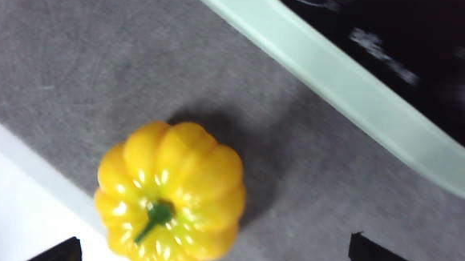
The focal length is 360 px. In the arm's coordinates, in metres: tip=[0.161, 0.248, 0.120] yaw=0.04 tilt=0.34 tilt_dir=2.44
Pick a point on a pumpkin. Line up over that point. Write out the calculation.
Pumpkin: pixel (169, 196)
Where the gripper would land: (257, 186)
Offset right in the picture ~ -0.037 m
Offset up in the picture ~ 0.003 m
Picture right, in the arm's axes = (cos(yaw), sin(yaw)) = (cos(0.04), sin(0.04)) = (0.999, 0.040)
Picture up, in the arm's axes = (-sin(yaw), cos(yaw)) = (-0.040, 0.999)
Move = offset right * picture right + offset up * picture up = -0.037 * (0.999, 0.040) + 0.003 * (-0.040, 0.999) = (-0.037, 0.002) m
New position = tip + move = (0.161, 0.248) + (-0.037, 0.002) = (0.124, 0.250) m
Length of the move = sqrt((-0.037)**2 + 0.002**2) = 0.037 m
Lined up to begin with (within 0.02 m)? 0.037 >= 0.02, so no
